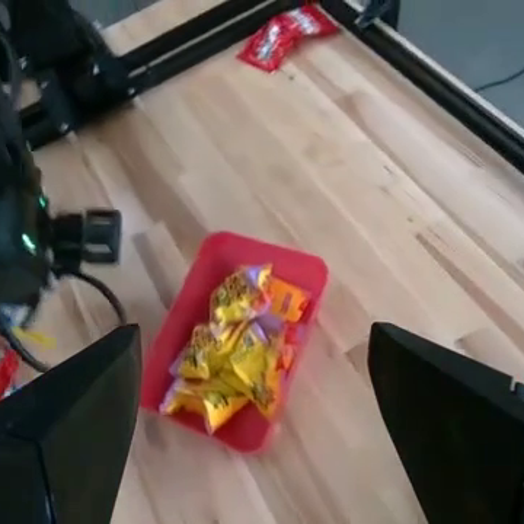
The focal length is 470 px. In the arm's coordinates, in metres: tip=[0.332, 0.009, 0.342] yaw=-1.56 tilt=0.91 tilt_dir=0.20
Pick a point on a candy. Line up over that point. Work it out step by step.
Candy: pixel (242, 293)
Spot straight below the gripper: (325, 484)
Gap right in the picture ~ -0.059 m
Gap up in the picture ~ 0.166 m
Picture right, in the arm's axes = (cos(yaw), sin(yaw)) = (cos(-1.56), sin(-1.56)) = (0.011, -1.000)
Picture up, in the arm's axes = (-sin(yaw), cos(yaw)) = (1.000, 0.011)
Move = gap right * picture right + gap up * picture up = -0.059 * (0.011, -1.000) + 0.166 * (1.000, 0.011) = (0.165, 0.061) m
Target = tip + move = (0.332, 0.009) + (0.165, 0.061) = (0.497, 0.070) m
Length of the move = sqrt(0.165**2 + 0.061**2) = 0.176 m
Lined up before the move (within 0.02 m)? 0.176 >= 0.02, so no
